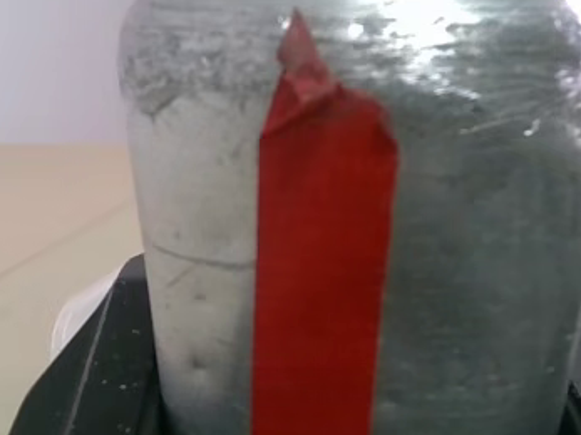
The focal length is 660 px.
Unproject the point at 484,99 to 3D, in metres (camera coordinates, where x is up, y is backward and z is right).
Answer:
(0.010, -0.056, 0.017)

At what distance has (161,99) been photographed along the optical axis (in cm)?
6.0

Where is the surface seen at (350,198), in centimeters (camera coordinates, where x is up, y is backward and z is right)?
(0.2, -5.8, 0.5)

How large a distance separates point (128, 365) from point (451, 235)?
34 millimetres

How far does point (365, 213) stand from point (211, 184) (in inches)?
0.55

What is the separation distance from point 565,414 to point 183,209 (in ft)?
0.136

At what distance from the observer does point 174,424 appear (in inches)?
2.47

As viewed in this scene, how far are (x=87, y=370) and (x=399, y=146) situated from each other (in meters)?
0.038

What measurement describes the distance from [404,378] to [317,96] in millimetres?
26

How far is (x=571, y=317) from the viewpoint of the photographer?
6.1cm

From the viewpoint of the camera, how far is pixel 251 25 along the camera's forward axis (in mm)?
57

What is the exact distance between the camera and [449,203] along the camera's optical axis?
5.7cm

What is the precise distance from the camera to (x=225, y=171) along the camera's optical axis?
2.32 inches

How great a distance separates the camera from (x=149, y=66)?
6.0 centimetres

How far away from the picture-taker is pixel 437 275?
0.186 ft

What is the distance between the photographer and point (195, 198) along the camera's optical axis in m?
0.059

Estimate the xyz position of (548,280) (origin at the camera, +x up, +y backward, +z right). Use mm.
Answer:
(-5, -58, 22)
